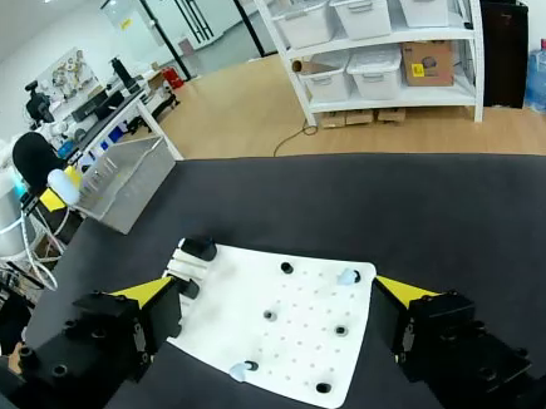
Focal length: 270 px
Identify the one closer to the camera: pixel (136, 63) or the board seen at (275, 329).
The board seen at (275, 329).

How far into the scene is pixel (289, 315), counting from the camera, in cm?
26.8 cm.

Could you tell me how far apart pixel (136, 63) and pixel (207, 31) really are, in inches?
71.3 in.

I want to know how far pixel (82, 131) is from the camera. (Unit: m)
1.679 m.

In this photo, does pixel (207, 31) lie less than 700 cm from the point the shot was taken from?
Yes.

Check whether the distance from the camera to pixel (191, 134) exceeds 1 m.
Yes.

